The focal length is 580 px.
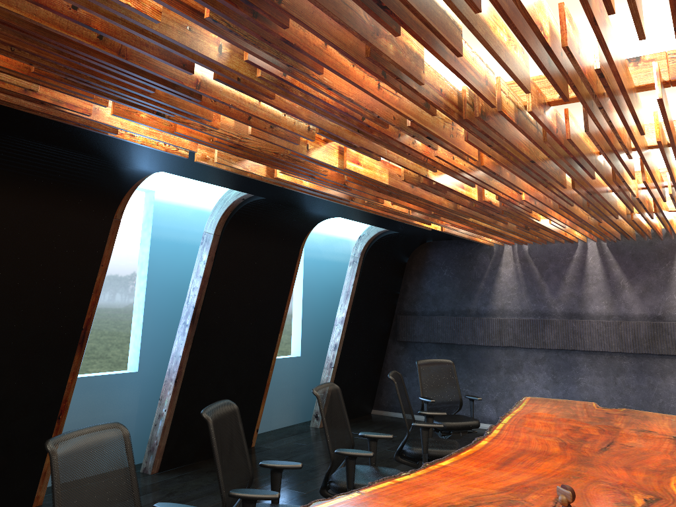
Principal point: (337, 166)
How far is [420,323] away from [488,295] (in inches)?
53.0

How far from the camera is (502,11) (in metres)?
2.12

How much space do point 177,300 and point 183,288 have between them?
0.56 feet

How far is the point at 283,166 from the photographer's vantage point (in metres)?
4.54

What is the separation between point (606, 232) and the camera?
26.6 ft

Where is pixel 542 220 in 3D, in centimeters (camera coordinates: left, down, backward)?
(-259, 68, -733)

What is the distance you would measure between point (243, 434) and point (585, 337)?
6628 millimetres

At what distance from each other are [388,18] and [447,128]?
165 cm

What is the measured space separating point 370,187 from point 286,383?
5.34m

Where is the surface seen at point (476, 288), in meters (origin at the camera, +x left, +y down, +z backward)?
(-2.38, 2.09, -9.91)

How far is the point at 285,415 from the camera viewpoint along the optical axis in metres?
9.21

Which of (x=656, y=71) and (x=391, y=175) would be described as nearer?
(x=656, y=71)

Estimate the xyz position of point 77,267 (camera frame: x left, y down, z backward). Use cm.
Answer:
(240, 92, -533)

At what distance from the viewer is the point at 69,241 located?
17.2ft

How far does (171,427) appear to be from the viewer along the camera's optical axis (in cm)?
657

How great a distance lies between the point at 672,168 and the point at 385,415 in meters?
7.44

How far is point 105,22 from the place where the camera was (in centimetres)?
239

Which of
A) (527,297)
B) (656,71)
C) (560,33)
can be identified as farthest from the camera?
(527,297)

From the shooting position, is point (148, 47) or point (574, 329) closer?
point (148, 47)

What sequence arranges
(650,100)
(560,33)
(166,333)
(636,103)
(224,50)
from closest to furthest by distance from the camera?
(560,33) → (224,50) → (636,103) → (650,100) → (166,333)

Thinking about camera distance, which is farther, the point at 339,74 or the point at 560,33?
the point at 339,74

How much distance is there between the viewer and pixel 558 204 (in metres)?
6.12

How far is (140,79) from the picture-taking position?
284 centimetres
